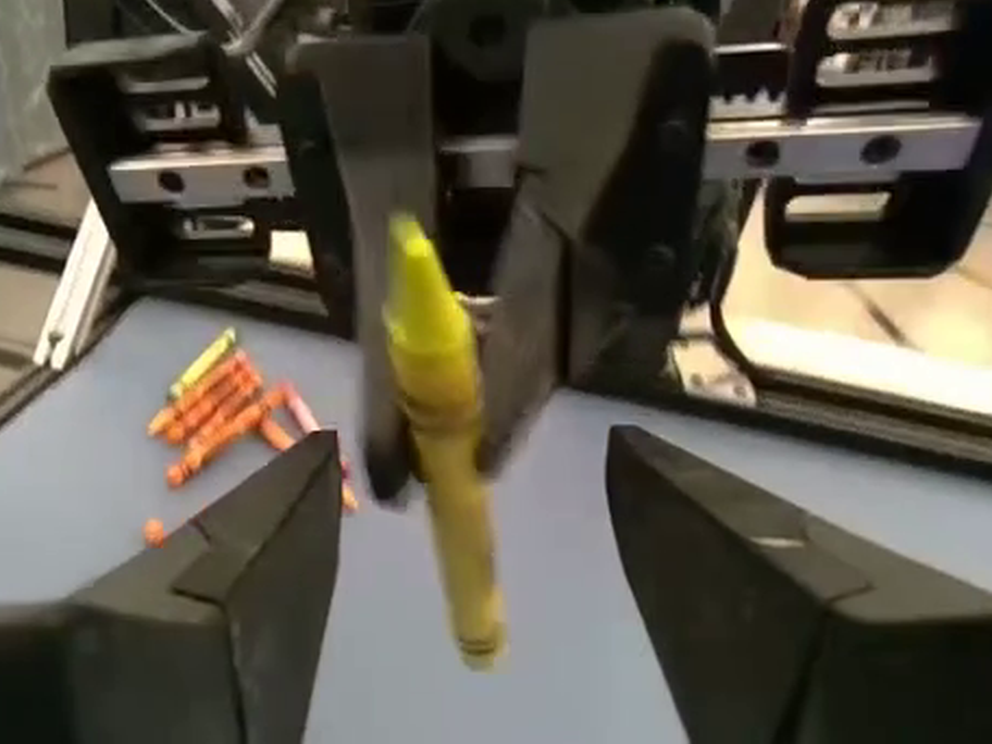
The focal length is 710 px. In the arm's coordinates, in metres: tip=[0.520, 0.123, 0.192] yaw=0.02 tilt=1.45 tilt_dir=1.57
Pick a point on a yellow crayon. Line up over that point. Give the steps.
Yellow crayon: pixel (440, 416)
Where the gripper would land: (470, 468)
Offset right in the picture ≈ -0.008 m
Offset up in the picture ≈ -0.012 m, after correcting for the viewing angle (in raw pixels, the point is above the landing spot)
Picture right, in the arm's axes = (cos(yaw), sin(yaw)) = (cos(0.02), sin(0.02)) = (1.000, 0.020)
Picture up, in the arm's axes = (-sin(yaw), cos(yaw)) = (-0.020, 1.000)
Move = offset right × picture right + offset up × picture up = -0.008 × (1.000, 0.020) + (-0.012) × (-0.020, 1.000) = (-0.008, -0.012) m
Goal = tip + move = (0.520, 0.123) + (-0.008, -0.012) = (0.512, 0.111) m
Distance to move = √((-0.008)² + (-0.012)²) = 0.014 m
Lined up before the move (within 0.02 m)? 0.014 < 0.02, so yes
